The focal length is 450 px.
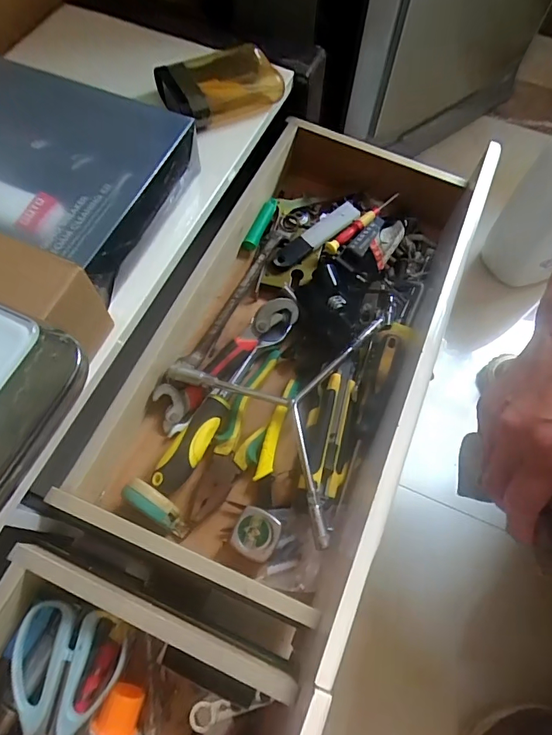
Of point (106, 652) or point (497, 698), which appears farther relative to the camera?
point (497, 698)

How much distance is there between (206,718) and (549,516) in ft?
1.01

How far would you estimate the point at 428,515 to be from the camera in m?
0.59

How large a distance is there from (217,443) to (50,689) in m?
0.23

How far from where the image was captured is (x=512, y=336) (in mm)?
969

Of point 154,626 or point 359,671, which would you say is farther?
point 359,671

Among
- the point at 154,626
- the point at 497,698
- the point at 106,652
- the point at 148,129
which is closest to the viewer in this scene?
the point at 154,626

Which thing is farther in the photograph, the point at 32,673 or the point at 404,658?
the point at 404,658

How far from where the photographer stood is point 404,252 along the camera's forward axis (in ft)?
1.78

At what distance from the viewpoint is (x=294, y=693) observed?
1.071 ft

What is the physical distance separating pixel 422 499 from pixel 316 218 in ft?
1.30

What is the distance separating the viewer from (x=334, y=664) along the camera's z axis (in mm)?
291

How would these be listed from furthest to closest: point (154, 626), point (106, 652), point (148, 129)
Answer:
point (148, 129)
point (106, 652)
point (154, 626)

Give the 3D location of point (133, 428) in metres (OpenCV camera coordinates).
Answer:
(-0.145, 0.062, 0.456)

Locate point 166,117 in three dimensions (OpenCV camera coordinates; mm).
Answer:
(-100, -230, 412)

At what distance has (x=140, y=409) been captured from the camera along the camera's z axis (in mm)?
456

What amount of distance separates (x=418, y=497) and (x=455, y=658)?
0.601ft

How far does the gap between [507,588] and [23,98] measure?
0.75 metres

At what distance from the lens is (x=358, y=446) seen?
0.45 metres

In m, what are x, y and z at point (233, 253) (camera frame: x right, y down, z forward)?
(-0.052, -0.140, 0.550)

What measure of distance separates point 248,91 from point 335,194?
170mm

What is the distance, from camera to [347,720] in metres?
0.50

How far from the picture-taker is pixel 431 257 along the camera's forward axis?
581 millimetres
